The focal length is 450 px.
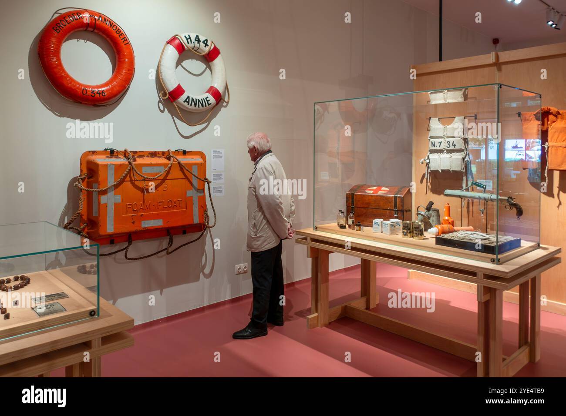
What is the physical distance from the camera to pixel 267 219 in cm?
348

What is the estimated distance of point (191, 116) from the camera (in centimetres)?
389

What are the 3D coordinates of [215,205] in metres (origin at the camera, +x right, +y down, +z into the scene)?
(-0.62, -0.03, 4.12)

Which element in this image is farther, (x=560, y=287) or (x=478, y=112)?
(x=560, y=287)

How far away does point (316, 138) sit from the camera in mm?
3850

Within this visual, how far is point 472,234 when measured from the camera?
9.36 feet

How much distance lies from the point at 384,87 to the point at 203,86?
2.89m

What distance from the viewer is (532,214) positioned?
3.06 meters

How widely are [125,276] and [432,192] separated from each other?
2448mm

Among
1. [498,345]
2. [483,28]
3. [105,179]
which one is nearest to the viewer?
[498,345]

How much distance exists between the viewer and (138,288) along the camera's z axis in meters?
3.67

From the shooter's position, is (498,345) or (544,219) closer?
(498,345)

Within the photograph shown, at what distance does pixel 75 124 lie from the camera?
129 inches

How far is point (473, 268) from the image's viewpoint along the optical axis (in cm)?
260

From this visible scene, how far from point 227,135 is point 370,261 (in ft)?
5.75

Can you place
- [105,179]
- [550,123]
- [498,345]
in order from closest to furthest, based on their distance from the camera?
[498,345], [105,179], [550,123]

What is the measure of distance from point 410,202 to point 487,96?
97cm

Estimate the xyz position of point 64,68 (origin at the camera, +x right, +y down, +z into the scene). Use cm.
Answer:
(-152, -97, 314)

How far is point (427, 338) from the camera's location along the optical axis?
335 cm

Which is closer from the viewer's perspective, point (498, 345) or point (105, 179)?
point (498, 345)

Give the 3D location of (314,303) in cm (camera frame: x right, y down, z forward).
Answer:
(26, 80, 377)

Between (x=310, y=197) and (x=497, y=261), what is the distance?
8.85 feet

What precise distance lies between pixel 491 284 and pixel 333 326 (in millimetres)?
1556
